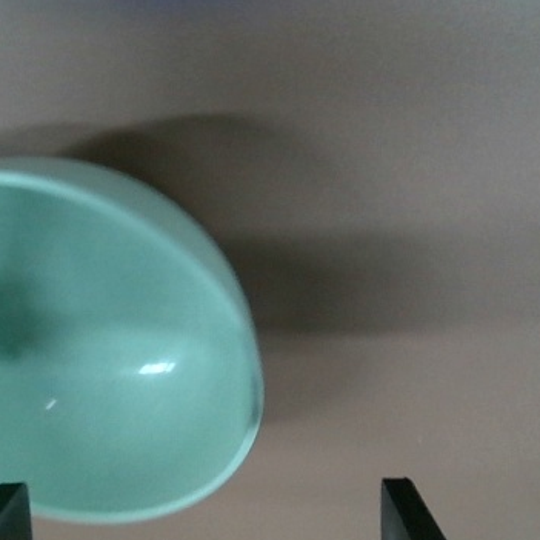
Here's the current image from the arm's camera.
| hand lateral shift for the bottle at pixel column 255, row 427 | no bottle in this image |
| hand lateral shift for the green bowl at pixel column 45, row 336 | 6.7 cm left |
